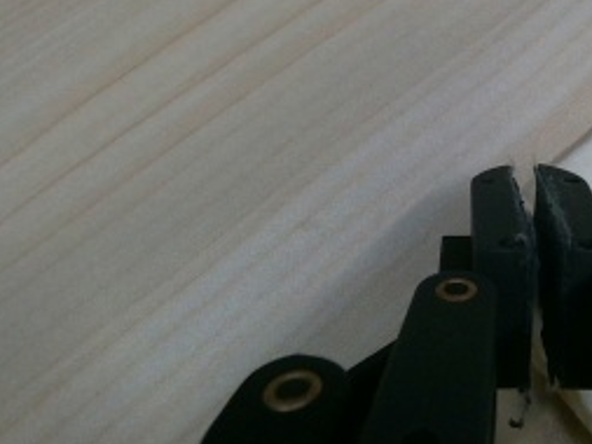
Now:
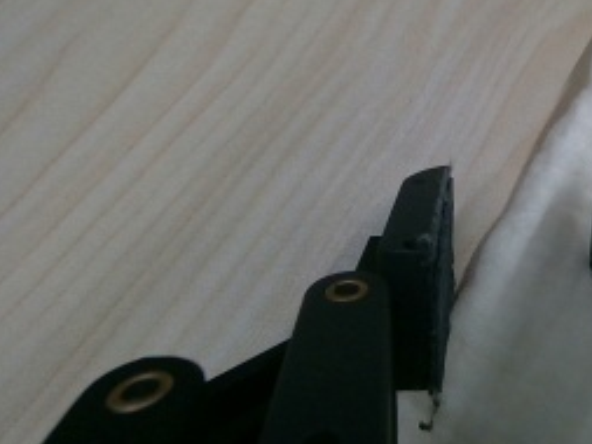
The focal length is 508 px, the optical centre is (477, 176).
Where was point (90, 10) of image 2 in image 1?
out of view
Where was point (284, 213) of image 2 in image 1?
out of view
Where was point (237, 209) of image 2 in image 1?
out of view
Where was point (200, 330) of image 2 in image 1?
out of view
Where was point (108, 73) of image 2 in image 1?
out of view
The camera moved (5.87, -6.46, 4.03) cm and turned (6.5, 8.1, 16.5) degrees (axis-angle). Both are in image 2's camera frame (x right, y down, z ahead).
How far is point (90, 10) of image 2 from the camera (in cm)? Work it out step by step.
In image 1: out of view, so can't triangulate
Depth ≈ 13.7 cm
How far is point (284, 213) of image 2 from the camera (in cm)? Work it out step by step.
In image 1: out of view, so can't triangulate
Depth ≈ 11.4 cm
